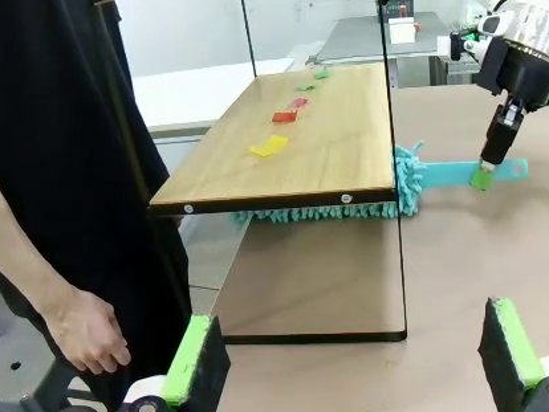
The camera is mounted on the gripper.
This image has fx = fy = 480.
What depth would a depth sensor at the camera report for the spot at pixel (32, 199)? 20.2 inches
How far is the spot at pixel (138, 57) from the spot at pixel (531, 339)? 88.6 inches
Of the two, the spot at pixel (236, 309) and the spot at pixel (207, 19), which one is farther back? the spot at pixel (207, 19)
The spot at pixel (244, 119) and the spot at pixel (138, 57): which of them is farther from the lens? the spot at pixel (138, 57)
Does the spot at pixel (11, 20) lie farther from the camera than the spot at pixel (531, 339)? yes
